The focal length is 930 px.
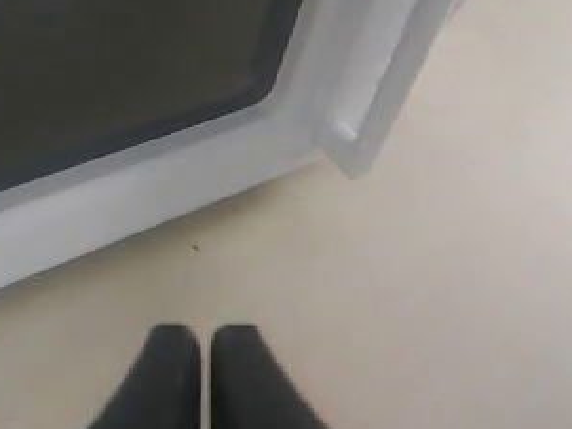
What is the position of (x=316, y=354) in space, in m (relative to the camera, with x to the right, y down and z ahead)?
(0.015, 0.072, 0.485)

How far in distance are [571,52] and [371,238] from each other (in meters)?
0.285

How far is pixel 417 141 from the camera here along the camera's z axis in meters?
0.620

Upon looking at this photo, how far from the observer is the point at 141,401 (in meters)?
0.093

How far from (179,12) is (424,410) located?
233mm

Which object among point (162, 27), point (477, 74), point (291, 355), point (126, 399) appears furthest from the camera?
point (477, 74)

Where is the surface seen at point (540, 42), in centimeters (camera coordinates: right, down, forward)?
(19.5, -13.3, 73.6)

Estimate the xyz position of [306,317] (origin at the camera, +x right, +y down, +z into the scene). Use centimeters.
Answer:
(1.1, 5.5, 49.9)

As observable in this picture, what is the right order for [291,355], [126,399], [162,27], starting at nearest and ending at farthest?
[126,399], [162,27], [291,355]

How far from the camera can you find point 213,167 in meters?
0.511

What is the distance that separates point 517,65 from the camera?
27.81 inches

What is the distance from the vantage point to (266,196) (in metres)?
0.553

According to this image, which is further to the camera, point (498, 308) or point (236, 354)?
point (498, 308)

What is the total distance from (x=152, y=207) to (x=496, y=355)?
0.658 feet

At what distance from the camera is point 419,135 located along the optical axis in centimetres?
62.5

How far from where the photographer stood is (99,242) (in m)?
0.489

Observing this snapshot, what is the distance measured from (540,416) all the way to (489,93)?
260 millimetres

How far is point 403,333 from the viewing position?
20.05 inches

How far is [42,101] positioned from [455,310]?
10.45 inches

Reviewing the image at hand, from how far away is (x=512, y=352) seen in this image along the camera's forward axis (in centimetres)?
52.0

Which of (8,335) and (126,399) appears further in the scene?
(8,335)

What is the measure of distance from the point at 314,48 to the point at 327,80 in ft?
0.087

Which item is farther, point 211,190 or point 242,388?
point 211,190
